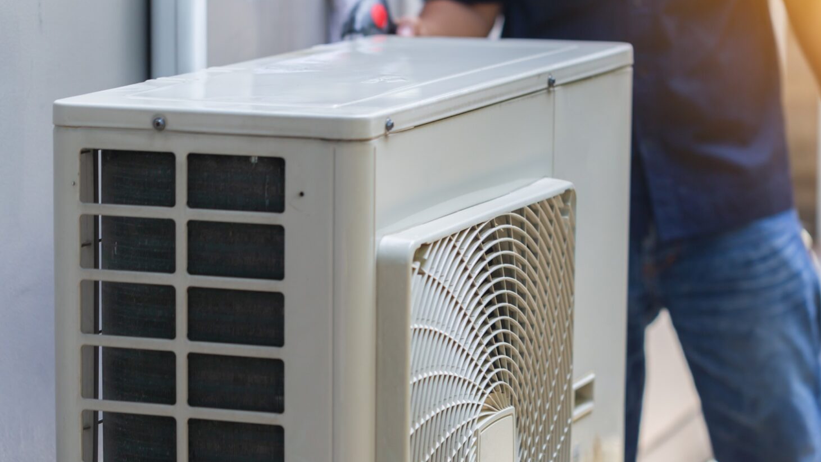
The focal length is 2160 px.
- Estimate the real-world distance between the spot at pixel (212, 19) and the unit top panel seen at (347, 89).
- About 73.1 centimetres
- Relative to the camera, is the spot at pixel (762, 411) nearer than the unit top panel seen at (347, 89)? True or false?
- False
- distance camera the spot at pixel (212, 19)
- About 323.6 centimetres
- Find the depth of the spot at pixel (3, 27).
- About 284.6 centimetres
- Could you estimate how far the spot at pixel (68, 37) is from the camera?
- About 298.6 centimetres
